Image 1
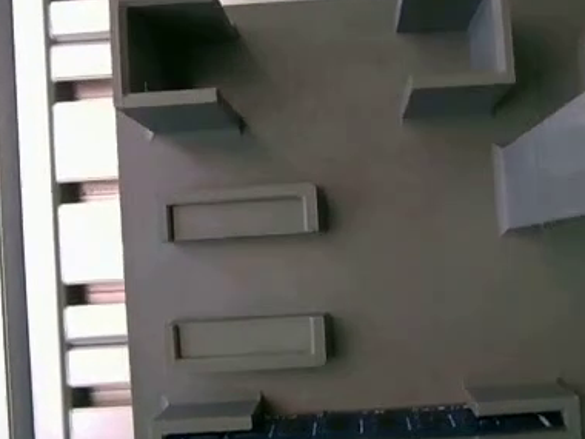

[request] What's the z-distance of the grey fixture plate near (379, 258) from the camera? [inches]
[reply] The depth is 8.8 inches.
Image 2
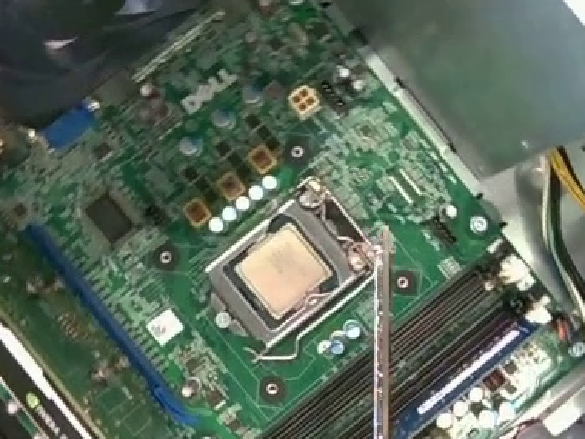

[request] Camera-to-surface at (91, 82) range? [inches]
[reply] Roughly 8.9 inches from the viewpoint.
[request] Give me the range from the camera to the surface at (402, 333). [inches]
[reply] About 10.4 inches from the camera.
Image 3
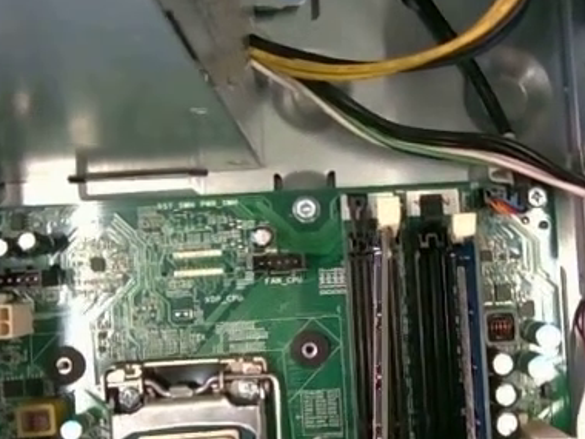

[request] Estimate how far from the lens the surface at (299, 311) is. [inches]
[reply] It's roughly 7.4 inches from the lens.
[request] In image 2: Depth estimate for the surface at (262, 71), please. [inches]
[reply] The surface at (262, 71) sits about 11.0 inches away.
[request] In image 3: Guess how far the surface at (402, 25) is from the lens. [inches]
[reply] I'd say 8.1 inches.
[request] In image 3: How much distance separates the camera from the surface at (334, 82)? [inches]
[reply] 7.9 inches, roughly.
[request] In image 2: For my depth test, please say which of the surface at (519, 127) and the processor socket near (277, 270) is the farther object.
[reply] The processor socket near (277, 270).
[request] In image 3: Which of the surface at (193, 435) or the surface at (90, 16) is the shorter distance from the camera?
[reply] The closer one is the surface at (90, 16).
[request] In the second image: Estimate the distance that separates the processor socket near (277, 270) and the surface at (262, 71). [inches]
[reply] Estimated: 3.5 inches.
